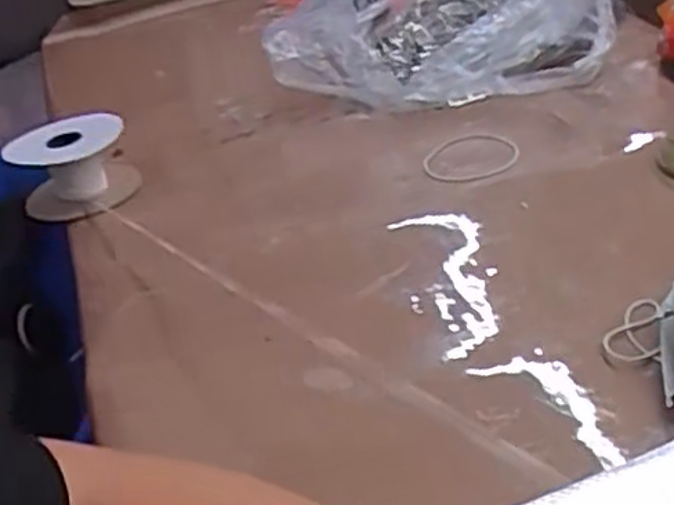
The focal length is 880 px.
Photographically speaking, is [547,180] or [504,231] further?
[547,180]

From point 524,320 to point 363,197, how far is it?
218 mm

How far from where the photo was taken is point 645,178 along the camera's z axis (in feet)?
2.144

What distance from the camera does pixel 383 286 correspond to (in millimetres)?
590

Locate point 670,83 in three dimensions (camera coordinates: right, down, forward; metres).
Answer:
(0.297, -0.152, 0.757)

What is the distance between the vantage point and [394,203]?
68.7cm

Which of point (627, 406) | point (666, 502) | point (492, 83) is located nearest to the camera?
point (666, 502)

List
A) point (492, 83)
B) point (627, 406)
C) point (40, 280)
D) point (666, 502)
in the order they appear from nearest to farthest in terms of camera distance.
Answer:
point (666, 502)
point (627, 406)
point (492, 83)
point (40, 280)

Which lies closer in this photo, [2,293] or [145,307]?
[145,307]

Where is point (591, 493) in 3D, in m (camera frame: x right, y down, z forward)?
(0.115, 0.109, 0.383)

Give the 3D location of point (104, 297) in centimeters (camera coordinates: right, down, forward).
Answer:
(-17.0, 3.4, 68.1)

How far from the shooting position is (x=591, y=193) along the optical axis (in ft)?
2.162

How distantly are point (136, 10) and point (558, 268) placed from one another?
0.767 m

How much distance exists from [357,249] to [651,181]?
0.230 m

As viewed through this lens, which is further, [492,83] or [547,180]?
[492,83]

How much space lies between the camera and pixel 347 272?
63.4 cm

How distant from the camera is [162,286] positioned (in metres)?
0.642

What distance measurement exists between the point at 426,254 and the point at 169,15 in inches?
25.83

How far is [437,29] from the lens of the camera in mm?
956

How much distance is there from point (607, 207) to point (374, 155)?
213 mm

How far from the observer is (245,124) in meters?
0.837

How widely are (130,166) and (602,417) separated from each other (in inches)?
20.35

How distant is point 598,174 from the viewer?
675 mm
